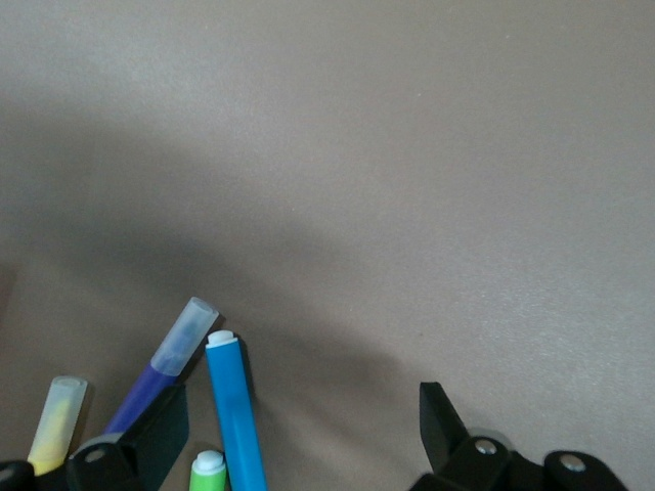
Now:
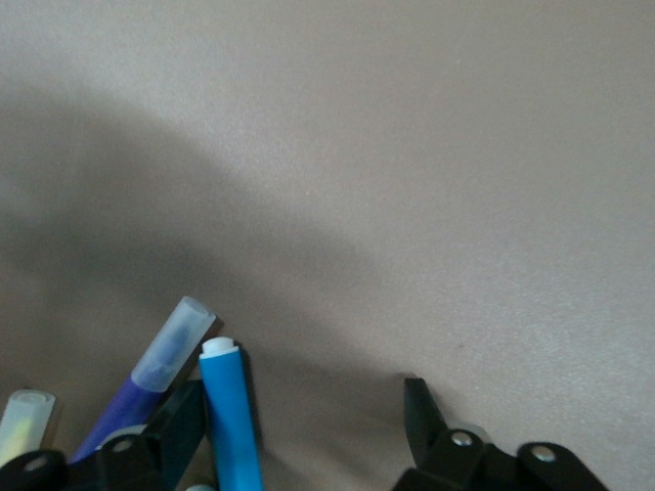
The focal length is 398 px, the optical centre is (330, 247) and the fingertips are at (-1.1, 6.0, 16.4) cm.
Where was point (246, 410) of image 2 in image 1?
[245, 388]
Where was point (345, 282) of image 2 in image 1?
[338, 279]
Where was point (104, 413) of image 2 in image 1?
[128, 396]
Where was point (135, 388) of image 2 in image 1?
[154, 373]
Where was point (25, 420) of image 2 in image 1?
[64, 400]
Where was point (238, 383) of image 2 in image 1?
[238, 367]
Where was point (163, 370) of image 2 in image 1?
[176, 358]
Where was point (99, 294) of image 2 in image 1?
[122, 294]
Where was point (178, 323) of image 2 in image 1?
[188, 320]
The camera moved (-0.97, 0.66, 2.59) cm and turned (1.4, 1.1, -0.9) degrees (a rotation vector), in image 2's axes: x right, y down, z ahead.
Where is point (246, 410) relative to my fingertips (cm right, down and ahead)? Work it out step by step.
Same point in image 1: (245, 388)
Lens distortion: small, but there's too little parallax to triangulate reliably
Depth by eye ≈ 14.4 cm
Right of the camera = (x − centre x) × depth ÷ focal length = (246 − 330) × 14.4 ÷ 398 = -3.0 cm
Down from the camera = (y − centre y) × depth ÷ focal length = (410 − 247) × 14.4 ÷ 398 = 5.9 cm
Offset = (right, down, depth) − fingertips = (-3.0, 5.9, 14.4) − (-1.1, 6.0, 16.4) = (-1.9, -0.1, -2.0) cm
Would the fingertips close on that exact spot? maybe
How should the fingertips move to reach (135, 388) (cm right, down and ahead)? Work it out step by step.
Same point in image 1: (154, 373)
Lens distortion: small
Corrected for the turn = (154, 373) rotated by (-1.4, -1.1, 0.9) degrees = (141, 382)
Disparity in x = 141 − 135 = 6 px, too small to triangulate
Depth by eye ≈ 14.6 cm
Right of the camera = (x − centre x) × depth ÷ focal length = (135 − 330) × 14.6 ÷ 398 = -7.2 cm
Down from the camera = (y − centre y) × depth ÷ focal length = (388 − 247) × 14.6 ÷ 398 = 5.2 cm
Offset = (right, down, depth) − fingertips = (-7.2, 5.2, 14.6) − (-1.1, 6.0, 16.4) = (-6.1, -0.8, -1.8) cm
Would the fingertips close on that exact spot? no
